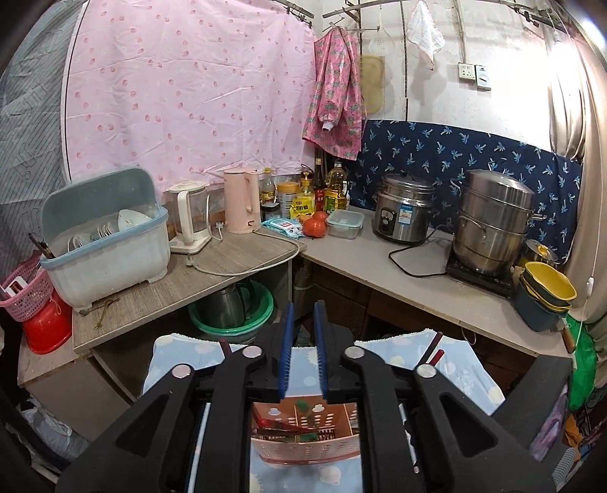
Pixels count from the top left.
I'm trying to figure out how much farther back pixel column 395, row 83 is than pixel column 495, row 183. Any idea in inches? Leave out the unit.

19.0

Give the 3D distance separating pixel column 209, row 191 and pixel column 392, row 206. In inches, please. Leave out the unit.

28.9

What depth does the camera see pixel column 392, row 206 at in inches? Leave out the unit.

33.7

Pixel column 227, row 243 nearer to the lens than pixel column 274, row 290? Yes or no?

yes

